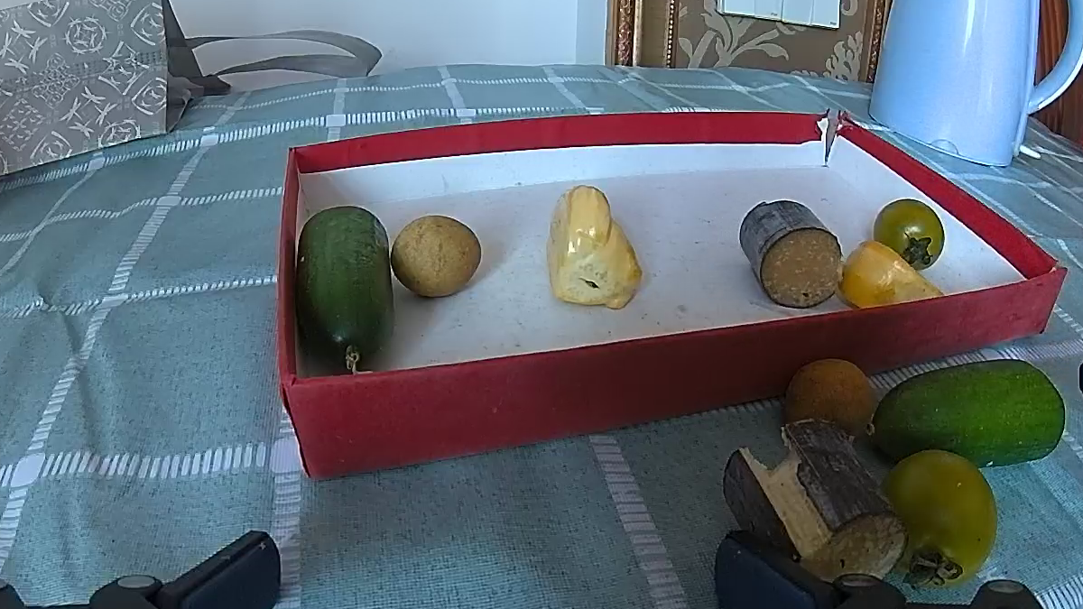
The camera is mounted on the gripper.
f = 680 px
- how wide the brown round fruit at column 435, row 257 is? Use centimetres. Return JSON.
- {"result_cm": 3.1}
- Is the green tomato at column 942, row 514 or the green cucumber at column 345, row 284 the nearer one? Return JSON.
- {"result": "green tomato"}
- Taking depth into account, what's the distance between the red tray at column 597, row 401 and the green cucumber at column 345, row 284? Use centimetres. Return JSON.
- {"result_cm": 8.3}
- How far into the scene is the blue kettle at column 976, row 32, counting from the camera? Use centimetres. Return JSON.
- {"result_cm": 41.1}
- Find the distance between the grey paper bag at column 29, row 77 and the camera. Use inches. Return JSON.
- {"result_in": 14.7}
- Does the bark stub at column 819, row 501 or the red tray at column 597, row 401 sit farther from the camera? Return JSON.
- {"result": "red tray"}
